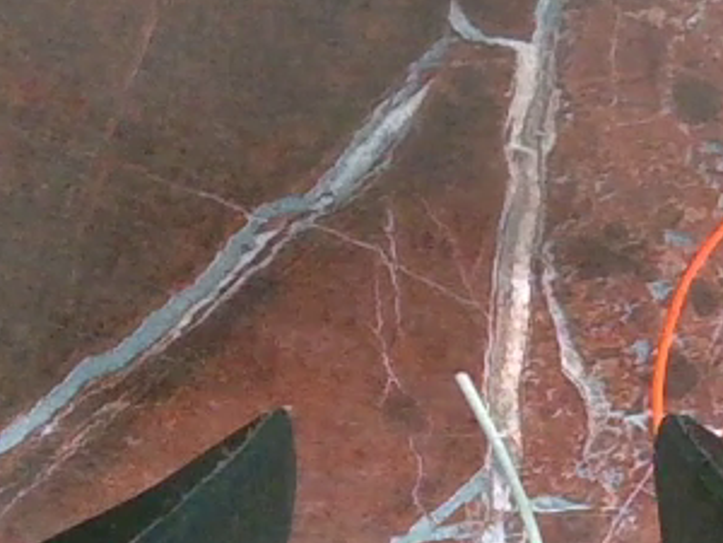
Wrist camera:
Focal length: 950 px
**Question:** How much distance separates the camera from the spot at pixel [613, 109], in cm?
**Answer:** 17.2

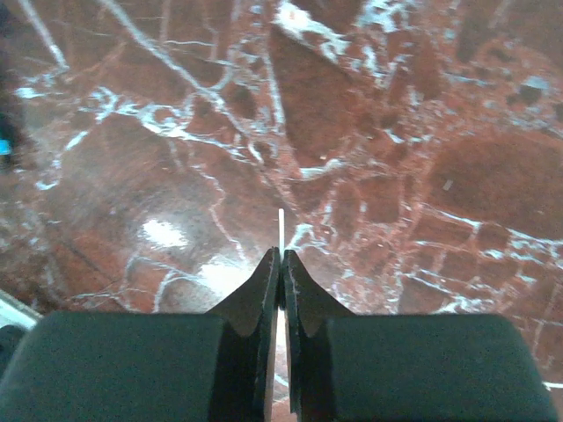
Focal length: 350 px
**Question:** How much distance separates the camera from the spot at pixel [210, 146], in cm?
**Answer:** 24.1

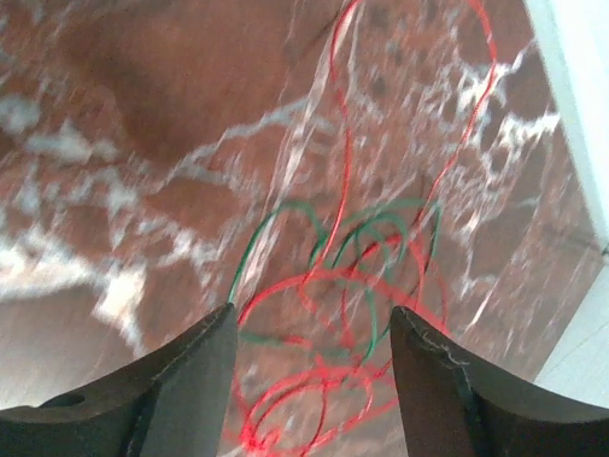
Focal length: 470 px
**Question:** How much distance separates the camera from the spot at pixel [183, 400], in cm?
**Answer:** 9.1

